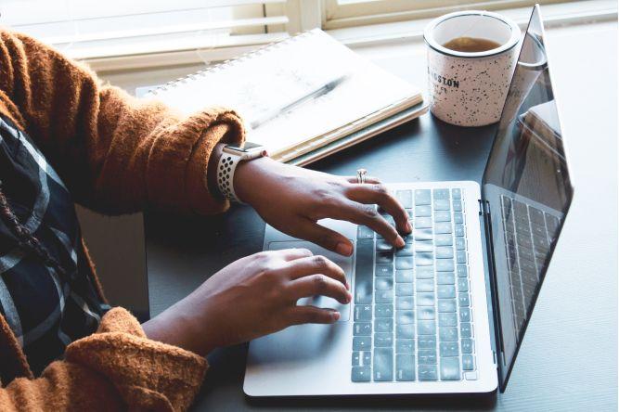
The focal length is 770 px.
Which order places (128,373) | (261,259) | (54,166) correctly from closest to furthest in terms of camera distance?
(128,373) < (261,259) < (54,166)

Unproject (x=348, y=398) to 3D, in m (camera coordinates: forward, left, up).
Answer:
(0.67, -0.03, -0.17)

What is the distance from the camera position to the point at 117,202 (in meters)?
0.93

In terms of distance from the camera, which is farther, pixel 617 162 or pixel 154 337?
pixel 617 162

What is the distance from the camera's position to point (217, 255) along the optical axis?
2.74 feet

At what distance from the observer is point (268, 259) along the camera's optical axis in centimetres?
76

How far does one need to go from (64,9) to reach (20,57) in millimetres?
383

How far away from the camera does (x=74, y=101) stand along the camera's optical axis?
0.90 meters

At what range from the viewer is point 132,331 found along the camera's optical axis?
68 cm

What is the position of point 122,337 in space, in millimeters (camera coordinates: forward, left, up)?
(660, 160, -112)

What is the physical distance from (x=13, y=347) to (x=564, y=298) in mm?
528

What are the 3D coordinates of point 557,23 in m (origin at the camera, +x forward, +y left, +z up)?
(1.21, -0.39, 0.29)

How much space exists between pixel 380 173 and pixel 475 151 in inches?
4.6

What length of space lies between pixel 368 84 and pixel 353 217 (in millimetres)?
249

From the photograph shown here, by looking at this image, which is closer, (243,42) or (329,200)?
(329,200)

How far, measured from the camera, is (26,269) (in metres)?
0.77

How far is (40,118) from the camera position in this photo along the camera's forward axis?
89 centimetres

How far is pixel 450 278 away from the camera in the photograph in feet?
2.49

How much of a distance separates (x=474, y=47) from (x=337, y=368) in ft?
1.50

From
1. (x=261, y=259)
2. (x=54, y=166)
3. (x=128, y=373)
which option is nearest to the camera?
(x=128, y=373)

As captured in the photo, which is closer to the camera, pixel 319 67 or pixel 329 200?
pixel 329 200

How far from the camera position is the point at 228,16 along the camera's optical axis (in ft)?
4.17

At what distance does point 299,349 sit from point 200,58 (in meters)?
0.69
